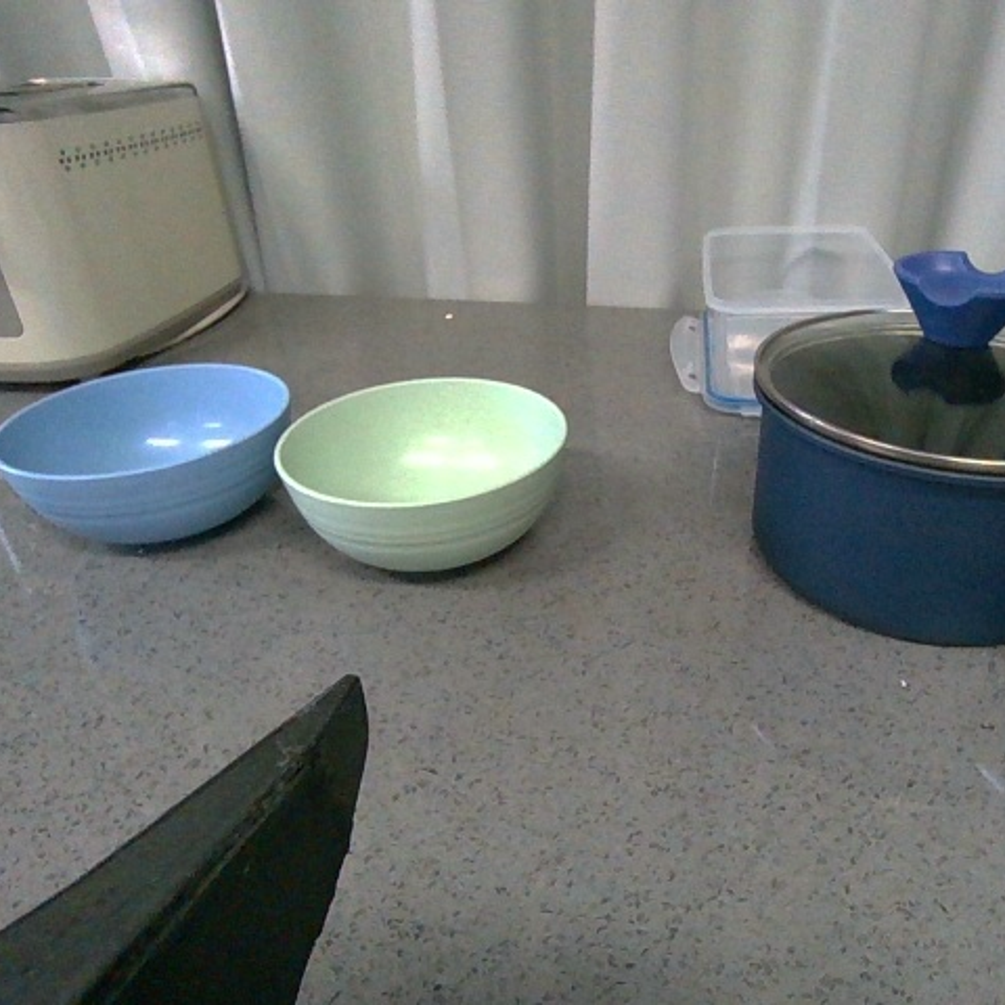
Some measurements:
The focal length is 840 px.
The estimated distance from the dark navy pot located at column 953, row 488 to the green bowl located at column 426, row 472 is 10.5 inches.
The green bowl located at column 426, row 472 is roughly 4.9 inches across.
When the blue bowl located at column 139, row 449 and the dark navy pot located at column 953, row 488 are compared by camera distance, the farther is the blue bowl.
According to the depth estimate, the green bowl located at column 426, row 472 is 17.4 inches from the camera.
